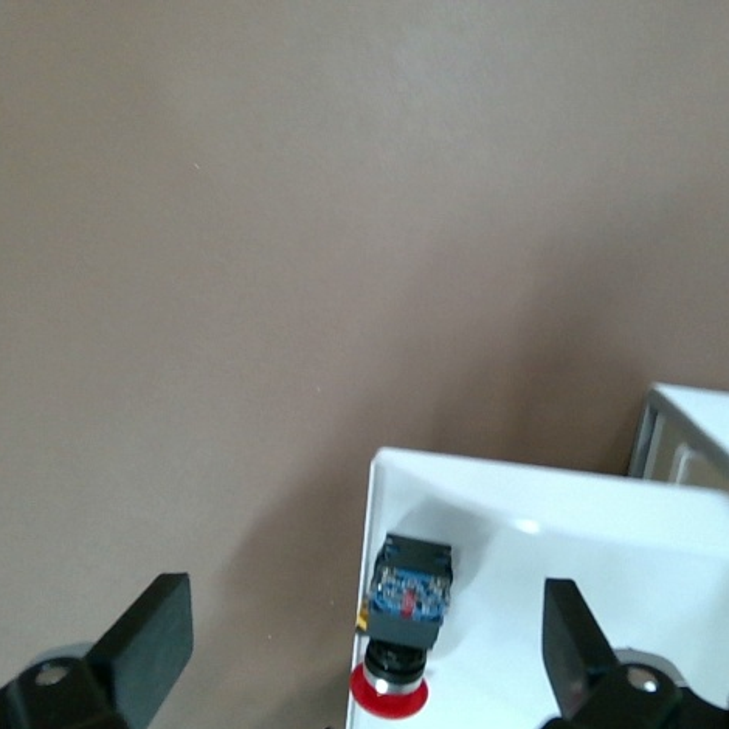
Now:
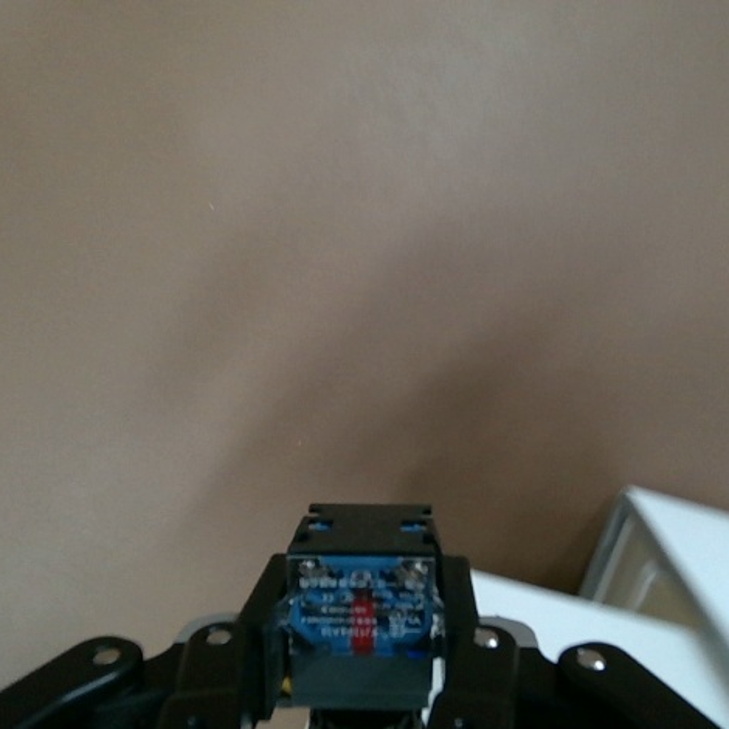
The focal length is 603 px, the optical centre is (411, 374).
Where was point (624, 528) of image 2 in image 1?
[658, 419]
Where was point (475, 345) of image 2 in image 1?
[476, 262]
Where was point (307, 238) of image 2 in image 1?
[296, 183]
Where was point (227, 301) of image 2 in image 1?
[229, 260]
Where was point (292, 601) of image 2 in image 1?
on the gripper
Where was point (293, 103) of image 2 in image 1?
[261, 51]
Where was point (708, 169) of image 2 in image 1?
[683, 40]
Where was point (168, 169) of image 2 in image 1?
[154, 140]
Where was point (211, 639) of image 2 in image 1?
on the gripper
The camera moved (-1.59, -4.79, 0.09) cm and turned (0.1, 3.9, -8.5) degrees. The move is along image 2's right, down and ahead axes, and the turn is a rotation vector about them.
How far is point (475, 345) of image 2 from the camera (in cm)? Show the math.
In image 1: (476, 262)
Lens distortion: small
Without the rotation = (476, 262) rotated by (-0.1, -3.9, 8.5) degrees = (450, 271)
Disparity in y = 271 - 345 = -74 px
Pixels from centre = 271 - 374 = -103 px
Depth = (focal length * move down - pixels from centre * move ahead) / disparity = (603 * (-4.79) - (-103) * 0.09) / (-74) = (-2888.37 - (-9.27)) / (-74) = -2879.1 / (-74) = 38.9 cm
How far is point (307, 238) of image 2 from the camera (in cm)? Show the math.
In image 1: (296, 183)
Lens distortion: small
Without the rotation = (296, 183) rotated by (-0.1, -3.9, 8.5) degrees = (283, 163)
Disparity in y = 163 - 238 = -75 px
Pixels from centre = 163 - 374 = -211 px
Depth = (focal length * move down - pixels from centre * move ahead) / disparity = (603 * (-4.79) - (-211) * 0.09) / (-75) = (-2888.37 - (-18.99)) / (-75) = -2869.38 / (-75) = 38.3 cm
